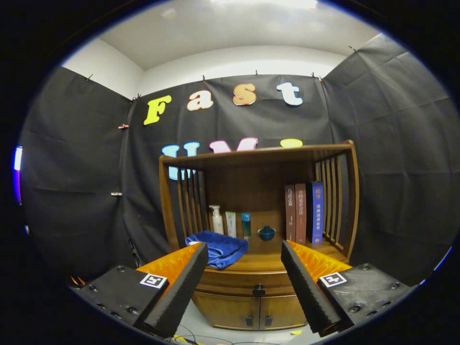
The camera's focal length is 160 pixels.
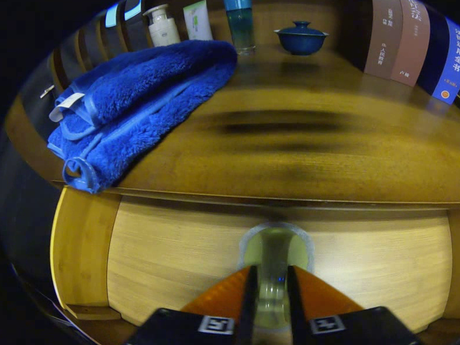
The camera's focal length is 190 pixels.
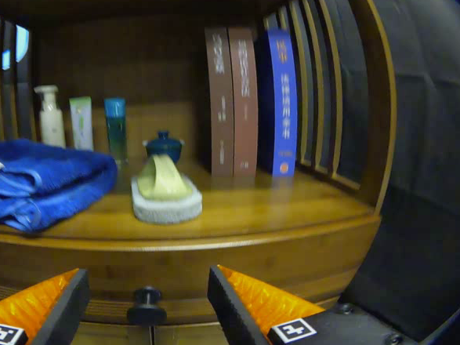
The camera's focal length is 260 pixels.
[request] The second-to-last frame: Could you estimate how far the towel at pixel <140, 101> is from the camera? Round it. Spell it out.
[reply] Twelve centimetres
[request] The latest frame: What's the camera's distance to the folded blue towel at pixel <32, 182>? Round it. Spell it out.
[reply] Twenty centimetres
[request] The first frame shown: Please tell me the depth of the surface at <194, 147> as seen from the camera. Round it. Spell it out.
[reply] One hundred eighteen centimetres
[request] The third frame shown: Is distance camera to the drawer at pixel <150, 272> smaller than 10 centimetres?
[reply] No
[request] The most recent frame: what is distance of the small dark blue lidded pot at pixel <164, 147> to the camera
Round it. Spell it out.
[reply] Forty-one centimetres
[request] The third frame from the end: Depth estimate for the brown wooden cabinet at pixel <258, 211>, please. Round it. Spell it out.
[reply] Seventy-one centimetres
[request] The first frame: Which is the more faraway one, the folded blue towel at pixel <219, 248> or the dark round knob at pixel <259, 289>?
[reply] The folded blue towel
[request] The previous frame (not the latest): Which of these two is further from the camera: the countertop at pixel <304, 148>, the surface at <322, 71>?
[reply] The surface at <322, 71>
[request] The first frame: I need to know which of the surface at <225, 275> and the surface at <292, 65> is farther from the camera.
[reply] The surface at <292, 65>
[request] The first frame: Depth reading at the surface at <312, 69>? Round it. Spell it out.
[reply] One hundred twenty-five centimetres
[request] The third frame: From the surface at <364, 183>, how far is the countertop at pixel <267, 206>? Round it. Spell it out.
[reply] Fourteen centimetres
